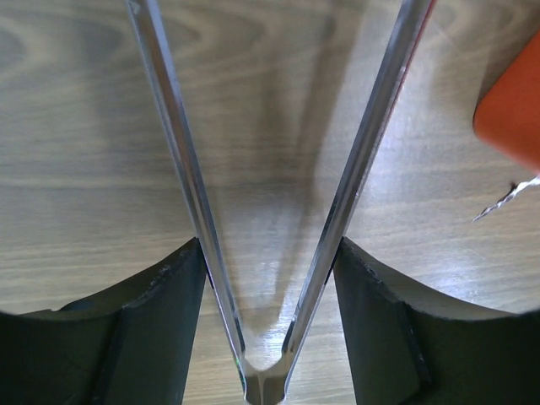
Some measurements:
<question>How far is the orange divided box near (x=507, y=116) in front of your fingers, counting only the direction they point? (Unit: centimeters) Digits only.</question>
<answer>2.2</answer>
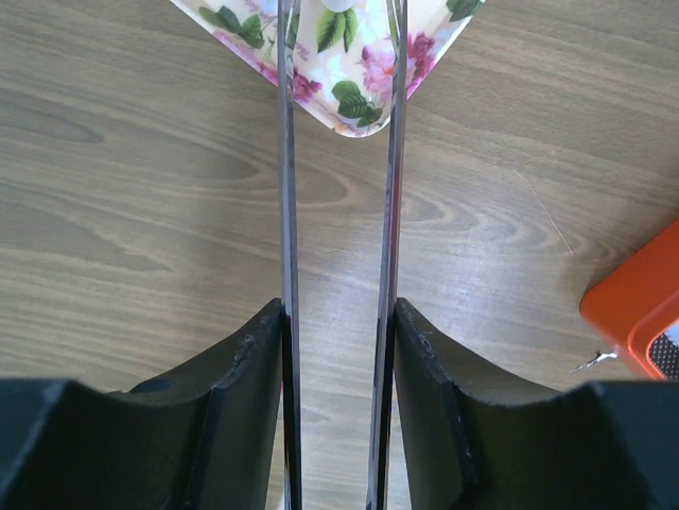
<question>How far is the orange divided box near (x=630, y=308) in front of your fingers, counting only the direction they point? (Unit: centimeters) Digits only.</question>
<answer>5.1</answer>
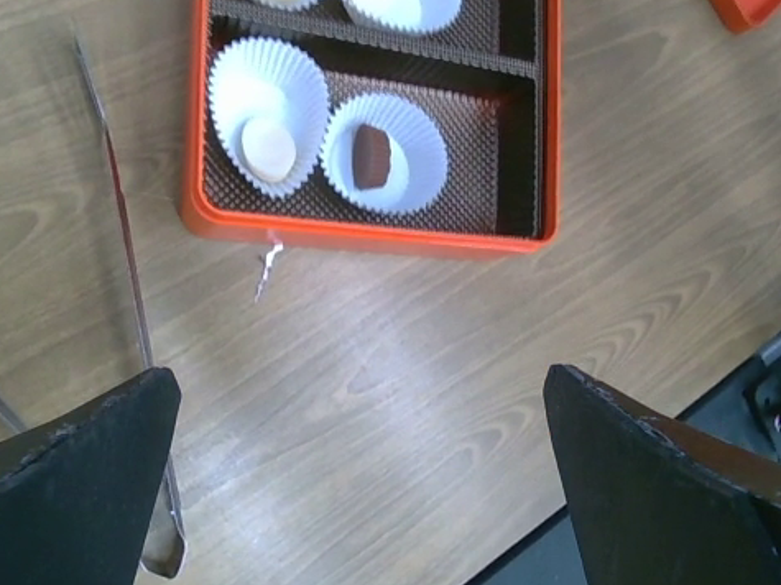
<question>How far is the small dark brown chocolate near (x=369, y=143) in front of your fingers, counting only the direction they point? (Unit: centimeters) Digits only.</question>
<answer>21.3</answer>
